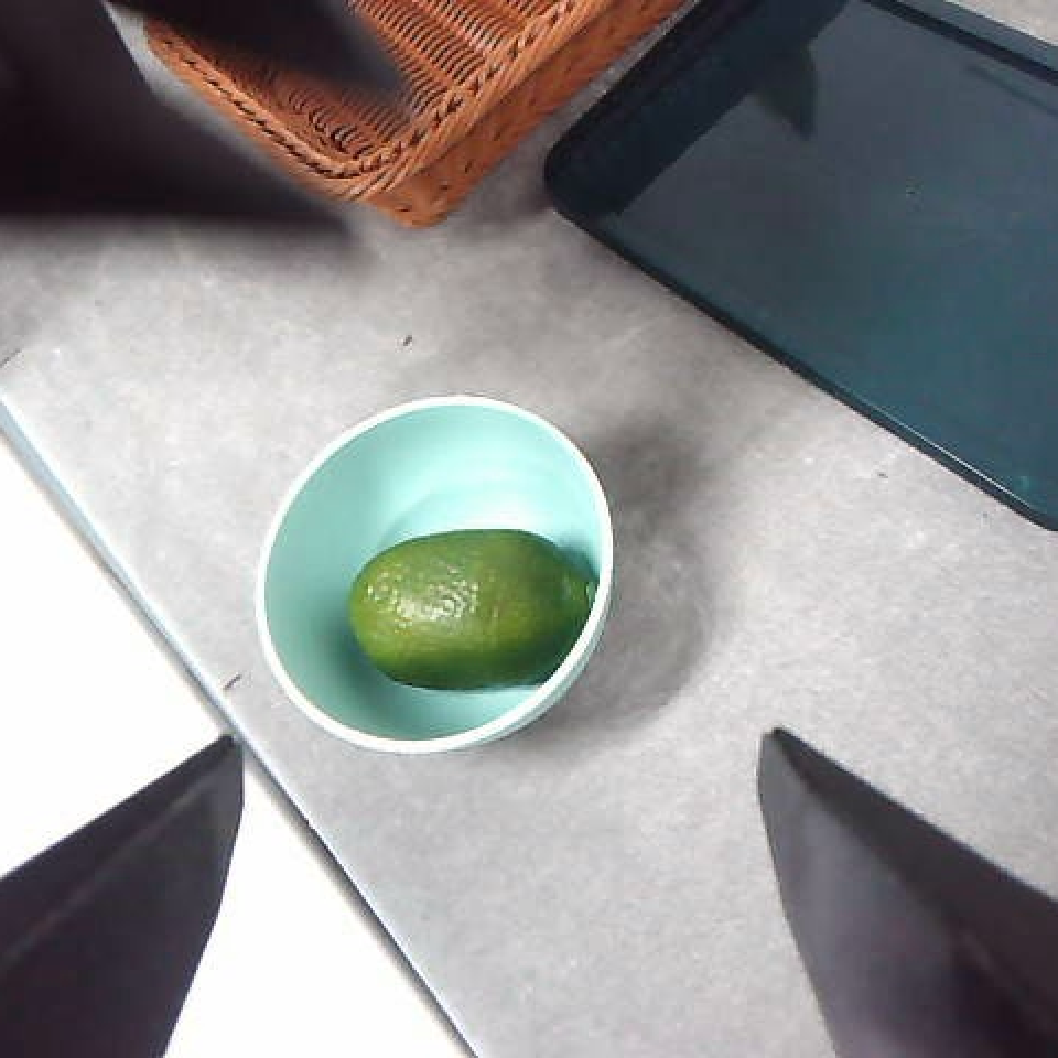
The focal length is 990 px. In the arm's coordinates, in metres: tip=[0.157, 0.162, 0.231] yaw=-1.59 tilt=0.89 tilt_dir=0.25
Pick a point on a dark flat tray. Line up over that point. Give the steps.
Dark flat tray: at (924, 245)
Going straight down, the gripper lands at: (713, 931)
Gap right in the picture ≈ 0.098 m
Gap up in the picture ≈ 0.233 m
Picture right, in the arm's axes = (cos(yaw), sin(yaw)) = (cos(-1.59), sin(-1.59)) = (-0.019, -1.000)
Picture up, in the arm's axes = (-sin(yaw), cos(yaw)) = (1.000, -0.019)
Move = gap right × picture right + gap up × picture up = 0.098 × (-0.019, -1.000) + 0.233 × (1.000, -0.019) = (0.231, -0.102) m
Target = tip + move = (0.157, 0.162) + (0.231, -0.102) = (0.388, 0.060) m
Distance to move = √(0.231² + (-0.102)²) = 0.253 m
Lined up before moving (within 0.02 m)? 0.253 ≥ 0.02, so no
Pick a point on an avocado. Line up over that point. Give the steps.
Avocado: at (472, 611)
Going straight down, the gripper lands at: (713, 931)
Gap right in the picture ≈ -0.060 m
Gap up in the picture ≈ 0.088 m
Picture right, in the arm's axes = (cos(yaw), sin(yaw)) = (cos(-1.59), sin(-1.59)) = (-0.019, -1.000)
Picture up, in the arm's axes = (-sin(yaw), cos(yaw)) = (1.000, -0.019)
Move = gap right × picture right + gap up × picture up = -0.060 × (-0.019, -1.000) + 0.088 × (1.000, -0.019) = (0.089, 0.058) m
Target = tip + move = (0.157, 0.162) + (0.089, 0.058) = (0.246, 0.220) m
Distance to move = √(0.089² + 0.058²) = 0.106 m
Lined up before moving (within 0.02 m)? 0.106 ≥ 0.02, so no
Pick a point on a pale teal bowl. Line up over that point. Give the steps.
Pale teal bowl: at (331, 554)
Going straight down, the gripper lands at: (713, 931)
Gap right in the picture ≈ -0.118 m
Gap up in the picture ≈ 0.122 m
Picture right, in the arm's axes = (cos(yaw), sin(yaw)) = (cos(-1.59), sin(-1.59)) = (-0.019, -1.000)
Picture up, in the arm's axes = (-sin(yaw), cos(yaw)) = (1.000, -0.019)
Move = gap right × picture right + gap up × picture up = -0.118 × (-0.019, -1.000) + 0.122 × (1.000, -0.019) = (0.124, 0.116) m
Target = tip + move = (0.157, 0.162) + (0.124, 0.116) = (0.281, 0.278) m
Distance to move = √(0.124² + 0.116²) = 0.170 m
Lined up before moving (within 0.02 m)? 0.170 ≥ 0.02, so no
